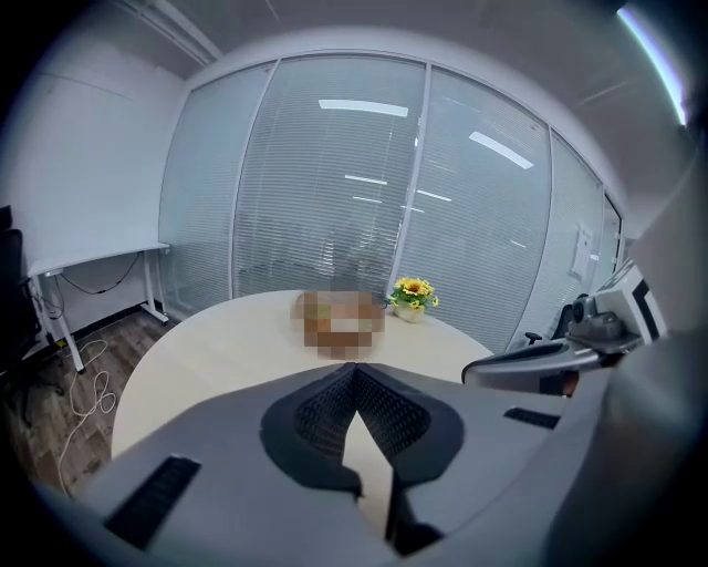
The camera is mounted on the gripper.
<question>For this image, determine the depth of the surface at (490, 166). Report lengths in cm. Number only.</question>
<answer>73.2</answer>
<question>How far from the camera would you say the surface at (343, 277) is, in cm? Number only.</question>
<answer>100.1</answer>
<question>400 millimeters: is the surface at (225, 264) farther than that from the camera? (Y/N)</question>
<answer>Y.</answer>
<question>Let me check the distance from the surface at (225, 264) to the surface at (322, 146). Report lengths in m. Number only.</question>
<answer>1.013</answer>
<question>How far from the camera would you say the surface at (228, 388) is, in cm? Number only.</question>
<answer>22.6</answer>
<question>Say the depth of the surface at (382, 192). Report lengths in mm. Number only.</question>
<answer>861</answer>
